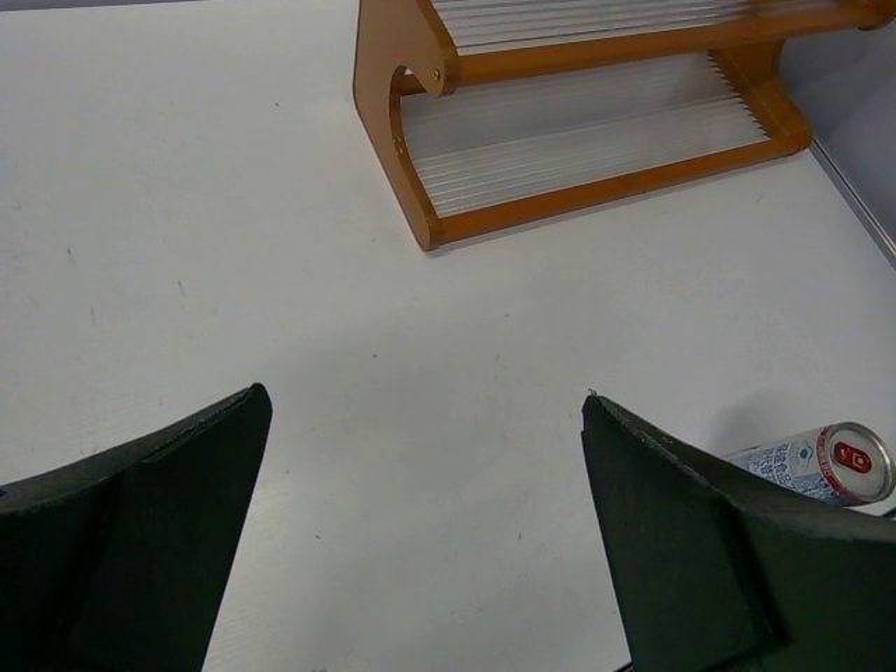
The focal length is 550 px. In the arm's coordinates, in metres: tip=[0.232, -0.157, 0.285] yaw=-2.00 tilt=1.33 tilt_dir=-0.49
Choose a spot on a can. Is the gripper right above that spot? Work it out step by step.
Can: at (837, 465)
Where the gripper would land: (348, 523)
Gap right in the picture ≈ 0.294 m
Gap up in the picture ≈ 0.029 m
Picture right, in the arm's axes = (cos(yaw), sin(yaw)) = (cos(-2.00), sin(-2.00)) = (-0.416, -0.909)
Picture up, in the arm's axes = (-sin(yaw), cos(yaw)) = (0.909, -0.416)
Move = gap right × picture right + gap up × picture up = 0.294 × (-0.416, -0.909) + 0.029 × (0.909, -0.416) = (-0.096, -0.279) m
New position = tip + move = (0.232, -0.157) + (-0.096, -0.279) = (0.136, -0.436) m
Distance to move = √((-0.096)² + (-0.279)²) = 0.295 m
Lined up (within 0.02 m)? 0.295 ≥ 0.02, so no
